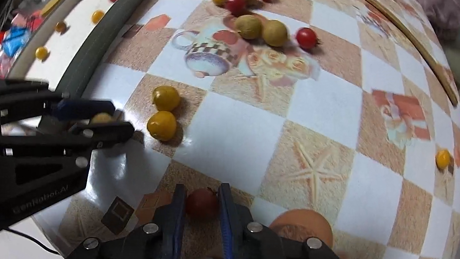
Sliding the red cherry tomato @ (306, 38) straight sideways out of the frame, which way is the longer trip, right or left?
left
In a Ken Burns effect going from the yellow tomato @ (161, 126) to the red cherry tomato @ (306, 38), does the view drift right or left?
right
